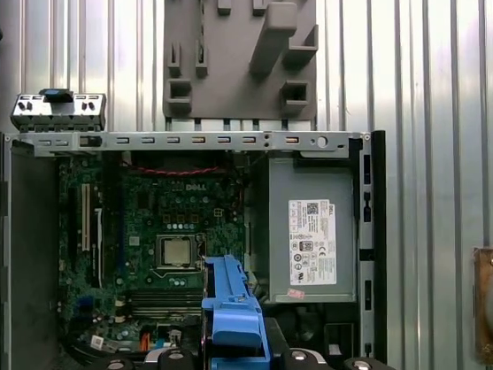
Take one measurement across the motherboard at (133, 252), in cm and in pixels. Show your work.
Physical size ≈ 23.9 cm
Edges: (60, 252), (243, 253)
Size in the image = sqrt((243 - 60)^2 + (253 - 252)^2) = 183 px
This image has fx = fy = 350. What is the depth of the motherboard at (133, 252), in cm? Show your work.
Depth = focal length * physical size / size in the image = 350 * 23.9 / 183 = 45.7 cm
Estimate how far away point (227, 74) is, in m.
0.469
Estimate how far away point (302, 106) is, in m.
0.443
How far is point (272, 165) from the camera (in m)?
0.319
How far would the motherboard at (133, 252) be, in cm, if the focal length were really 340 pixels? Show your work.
Depth = focal length * physical size / size in the image = 340 * 23.9 / 183 = 44.4 cm
